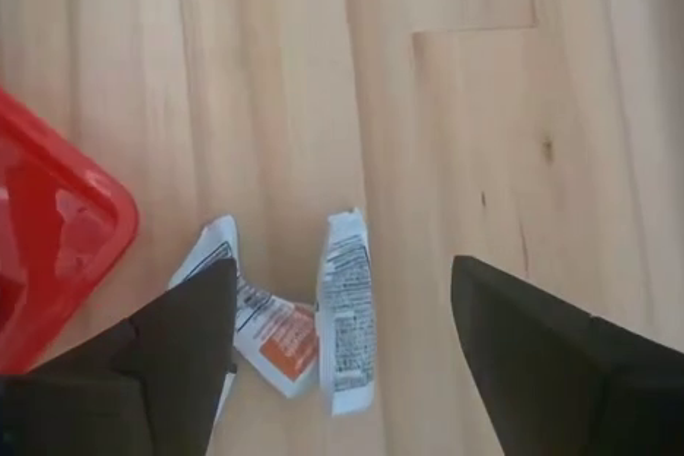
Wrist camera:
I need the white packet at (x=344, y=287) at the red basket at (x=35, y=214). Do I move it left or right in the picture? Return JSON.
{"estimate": "left"}

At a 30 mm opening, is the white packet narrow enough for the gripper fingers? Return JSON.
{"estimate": true}

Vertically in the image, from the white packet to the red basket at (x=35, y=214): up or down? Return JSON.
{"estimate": "up"}

